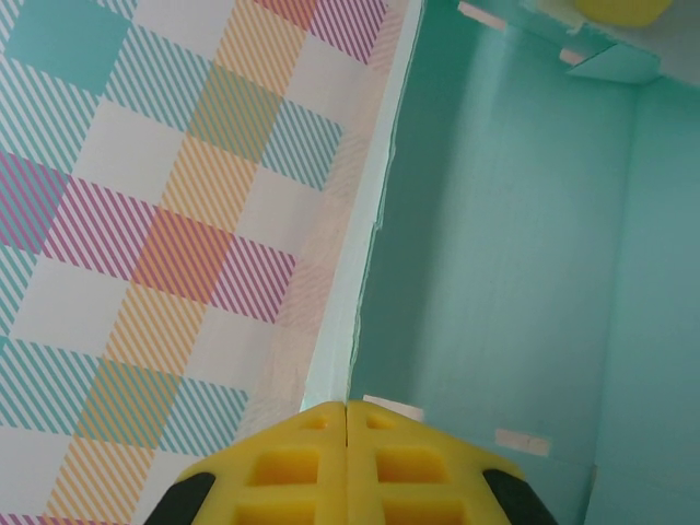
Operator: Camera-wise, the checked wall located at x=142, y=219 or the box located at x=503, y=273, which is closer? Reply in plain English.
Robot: Measured from the camera, the closer of the checked wall located at x=142, y=219 and the box located at x=503, y=273 is the box.
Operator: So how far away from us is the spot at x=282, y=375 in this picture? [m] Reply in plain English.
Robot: The spot at x=282, y=375 appears at a camera distance of 0.426 metres.
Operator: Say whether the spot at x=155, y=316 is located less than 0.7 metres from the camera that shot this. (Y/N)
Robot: Y
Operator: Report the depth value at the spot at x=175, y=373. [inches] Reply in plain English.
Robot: The spot at x=175, y=373 is at a depth of 19.3 inches.
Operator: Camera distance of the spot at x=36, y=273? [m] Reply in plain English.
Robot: Looking through the camera, the spot at x=36, y=273 is about 0.436 metres away.
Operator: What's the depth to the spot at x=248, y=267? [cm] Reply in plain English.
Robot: Along the camera's viewing axis, the spot at x=248, y=267 is 51.4 centimetres out.
